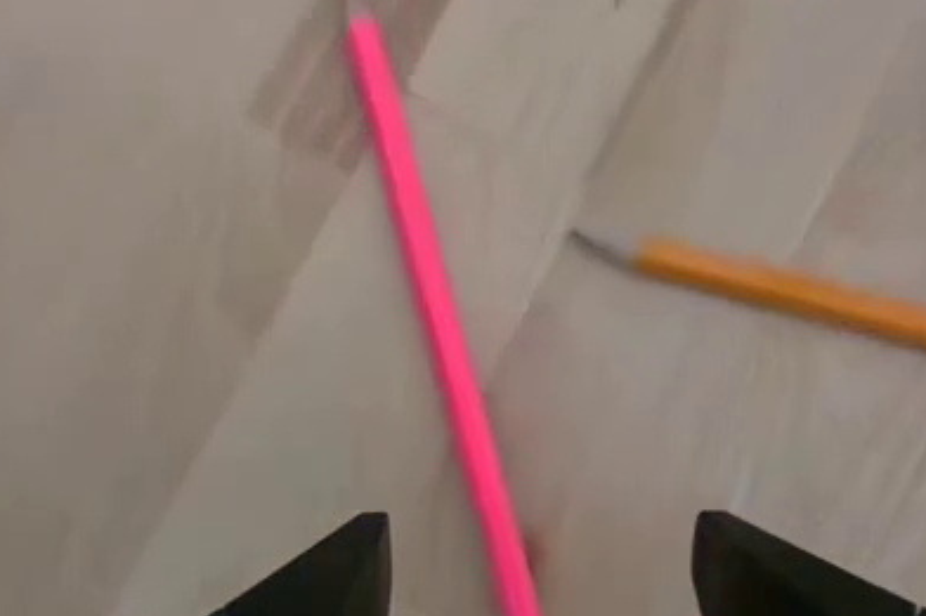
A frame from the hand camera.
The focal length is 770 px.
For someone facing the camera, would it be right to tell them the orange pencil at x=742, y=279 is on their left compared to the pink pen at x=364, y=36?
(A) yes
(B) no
(A)
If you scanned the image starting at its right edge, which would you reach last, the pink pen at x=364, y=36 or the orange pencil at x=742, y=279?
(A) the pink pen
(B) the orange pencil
(A)
